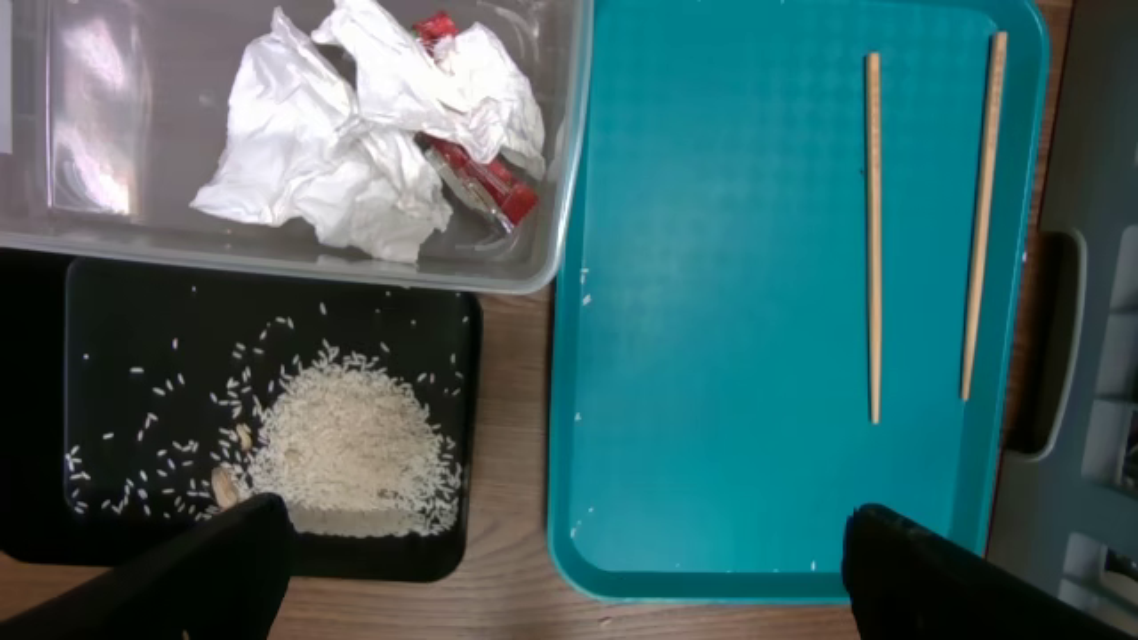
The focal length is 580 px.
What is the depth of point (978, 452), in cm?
39.5
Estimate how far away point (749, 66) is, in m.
0.364
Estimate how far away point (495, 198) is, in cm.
32.7
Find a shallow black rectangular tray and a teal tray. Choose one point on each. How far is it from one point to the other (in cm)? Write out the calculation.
Shallow black rectangular tray: at (148, 303), depth ≈ 35.5 cm
Teal tray: at (721, 454), depth ≈ 39.3 cm
Difference across the image ≈ 37.8 cm
Depth difference = 39.3 - 35.5 = 3.8 cm
Distance = √(difference across the image² + depth difference²) = √(37.8² + 3.8²) = 38.0 cm
